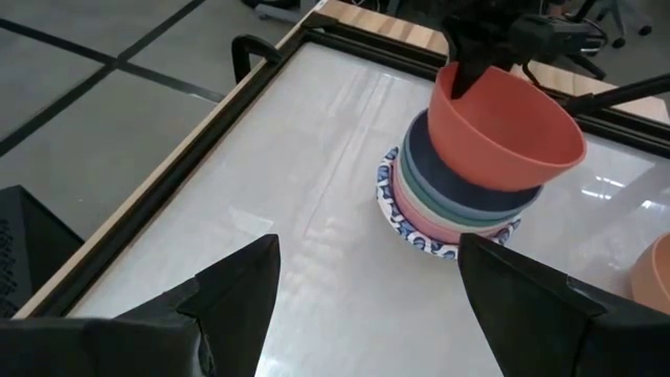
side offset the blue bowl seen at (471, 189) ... right 0.122 m
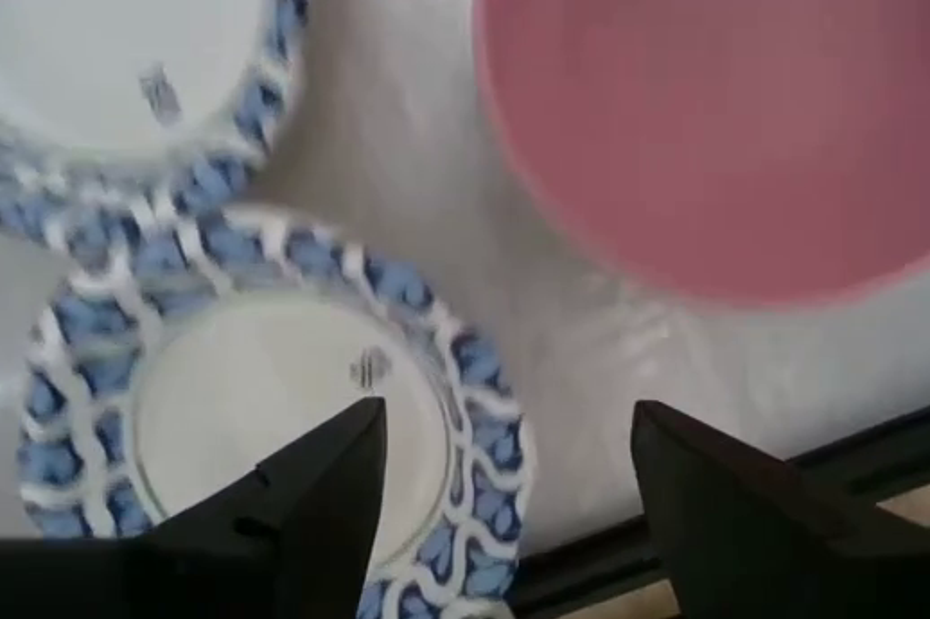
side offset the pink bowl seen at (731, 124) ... right 0.090 m
